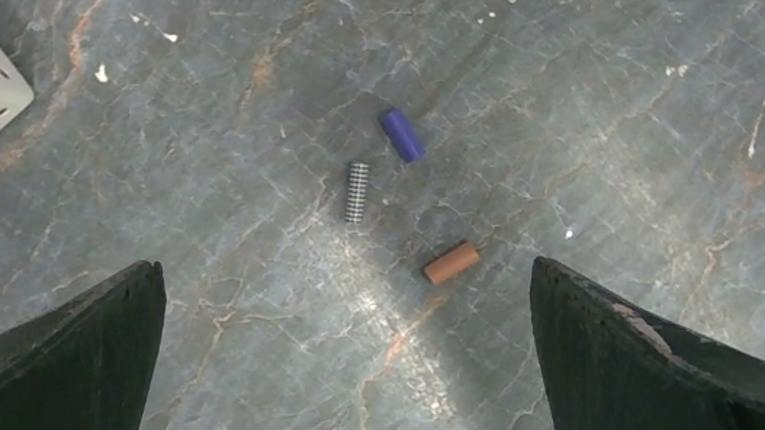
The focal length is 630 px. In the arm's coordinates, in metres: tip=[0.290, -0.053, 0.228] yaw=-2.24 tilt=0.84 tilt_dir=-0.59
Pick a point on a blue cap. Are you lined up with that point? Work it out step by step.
Blue cap: pixel (395, 125)
Going straight down, the gripper lands at: (382, 206)
Gap right in the picture ~ 0.007 m
Gap up in the picture ~ 0.045 m
Picture right, in the arm's axes = (cos(yaw), sin(yaw)) = (cos(-2.24), sin(-2.24)) = (-0.620, -0.784)
Picture up, in the arm's axes = (-sin(yaw), cos(yaw)) = (0.784, -0.620)
Move = gap right * picture right + gap up * picture up = 0.007 * (-0.620, -0.784) + 0.045 * (0.784, -0.620) = (0.031, -0.033) m
New position = tip + move = (0.290, -0.053) + (0.031, -0.033) = (0.321, -0.086) m
Distance to move = sqrt(0.031**2 + (-0.033)**2) = 0.045 m
Lined up (within 0.02 m)? 0.045 >= 0.02, so no
